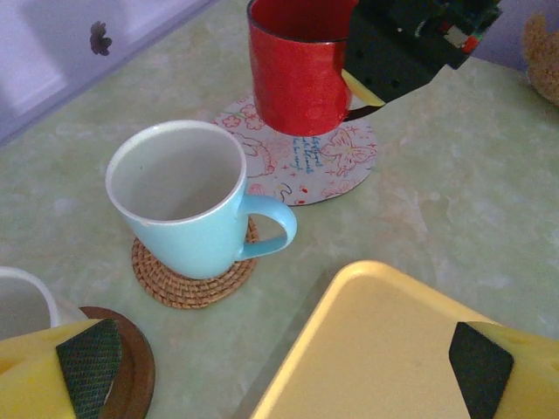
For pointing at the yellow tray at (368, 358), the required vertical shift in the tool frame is down.
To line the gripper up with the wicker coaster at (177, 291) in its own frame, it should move 8.4 cm left and 11.6 cm down.
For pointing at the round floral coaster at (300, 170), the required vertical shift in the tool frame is down.
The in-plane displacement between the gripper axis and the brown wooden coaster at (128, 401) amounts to 10.1 cm left and 14.7 cm down.
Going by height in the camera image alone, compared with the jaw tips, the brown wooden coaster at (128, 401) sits lower.
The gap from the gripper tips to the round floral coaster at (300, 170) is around 26.1 cm.
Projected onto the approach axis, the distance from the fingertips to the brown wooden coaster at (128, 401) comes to 6.3 cm.
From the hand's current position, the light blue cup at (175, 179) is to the left.
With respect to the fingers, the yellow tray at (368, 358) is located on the right.
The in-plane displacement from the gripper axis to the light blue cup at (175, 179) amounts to 8.0 cm left and 3.1 cm down.
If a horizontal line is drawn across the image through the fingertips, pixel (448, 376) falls below it.
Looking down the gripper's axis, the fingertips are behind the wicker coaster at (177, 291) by 13.4 cm.
